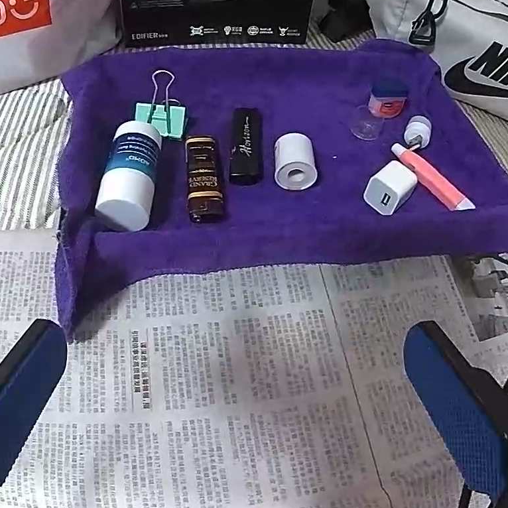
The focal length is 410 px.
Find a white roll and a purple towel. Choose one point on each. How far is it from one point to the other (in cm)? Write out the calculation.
White roll: at (295, 158), depth ≈ 27.9 cm
Purple towel: at (310, 92), depth ≈ 37.4 cm
Offset across the image ≈ 8.1 cm
Depth offset = 37.4 − 27.9 = 9.5 cm
Distance = √(offset across the image² + depth offset²) = √(8.1² + 9.5²) = 12.5 cm
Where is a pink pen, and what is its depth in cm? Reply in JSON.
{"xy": [432, 179], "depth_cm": 29.8}
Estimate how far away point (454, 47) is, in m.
0.350
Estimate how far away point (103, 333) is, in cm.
22.5
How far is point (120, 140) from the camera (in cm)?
27.3
